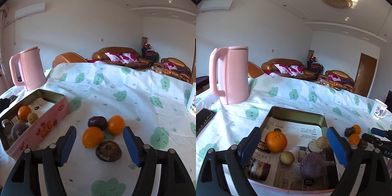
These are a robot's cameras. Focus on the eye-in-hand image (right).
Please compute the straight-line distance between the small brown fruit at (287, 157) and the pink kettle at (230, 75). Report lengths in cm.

That's roughly 30.4 cm.

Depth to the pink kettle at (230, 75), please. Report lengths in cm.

Looks like 25.8 cm.

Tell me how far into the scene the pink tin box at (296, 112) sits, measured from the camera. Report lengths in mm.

Around 252 mm.

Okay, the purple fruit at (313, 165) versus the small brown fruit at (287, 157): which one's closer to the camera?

That's the purple fruit.

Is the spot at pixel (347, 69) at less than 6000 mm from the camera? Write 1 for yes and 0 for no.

1

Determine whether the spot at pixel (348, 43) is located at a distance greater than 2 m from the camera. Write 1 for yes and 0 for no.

1

